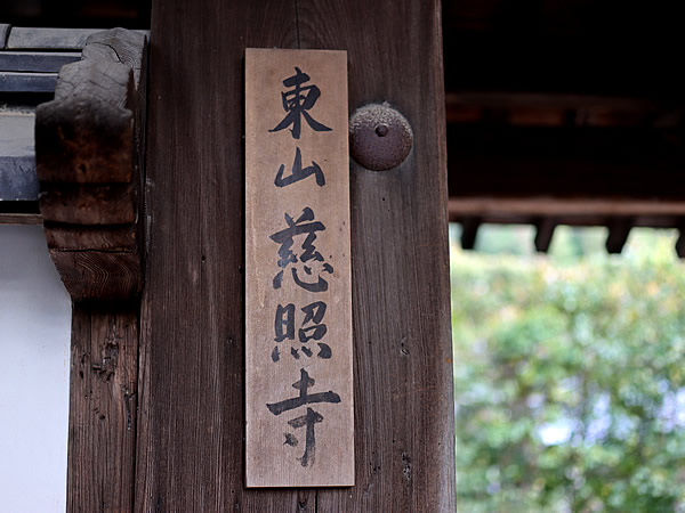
From where the picture was taken, the wooden sign board at (x=297, y=268) is about 1.26 meters away.
The round metal nail cover at (x=379, y=137) sits 1.31 meters from the camera.
The image puts the spot at (x=291, y=160) at a depth of 1.29 meters.
Seen from the camera, the spot at (x=432, y=293) lies at a depth of 1.29 meters.
